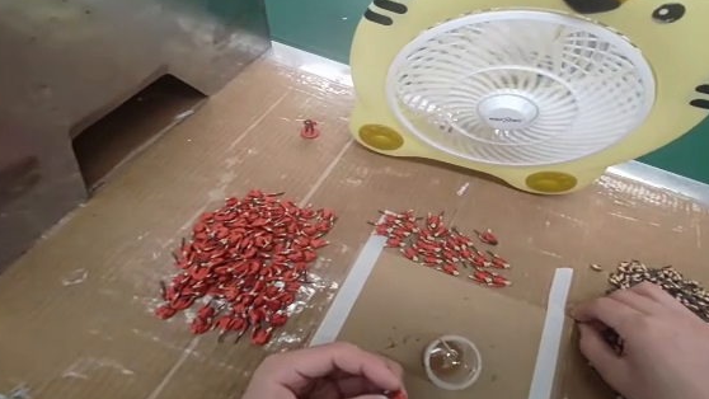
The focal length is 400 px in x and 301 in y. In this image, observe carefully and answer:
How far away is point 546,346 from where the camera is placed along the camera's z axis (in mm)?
337

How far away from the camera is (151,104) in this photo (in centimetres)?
41.4

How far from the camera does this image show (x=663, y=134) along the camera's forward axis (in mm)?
255

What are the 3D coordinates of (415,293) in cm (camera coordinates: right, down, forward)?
(5.1, 9.7, 34.6)

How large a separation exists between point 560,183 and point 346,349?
0.244m

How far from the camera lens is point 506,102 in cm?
24.7

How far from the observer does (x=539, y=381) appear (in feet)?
1.077

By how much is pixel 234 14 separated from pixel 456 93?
24.4cm

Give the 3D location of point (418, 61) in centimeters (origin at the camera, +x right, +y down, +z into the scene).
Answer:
(4.2, -12.2, 24.7)

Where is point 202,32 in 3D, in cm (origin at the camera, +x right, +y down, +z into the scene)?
(-13.2, -18.9, 33.2)

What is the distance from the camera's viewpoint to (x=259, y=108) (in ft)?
1.379

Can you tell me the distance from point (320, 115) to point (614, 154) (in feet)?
0.931

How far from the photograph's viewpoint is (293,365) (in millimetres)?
271

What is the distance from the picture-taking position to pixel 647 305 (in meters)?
0.285

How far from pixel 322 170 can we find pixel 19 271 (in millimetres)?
240

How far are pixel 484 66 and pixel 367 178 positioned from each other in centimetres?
19.2

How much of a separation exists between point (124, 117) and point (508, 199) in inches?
15.42

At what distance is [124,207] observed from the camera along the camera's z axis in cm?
37.4
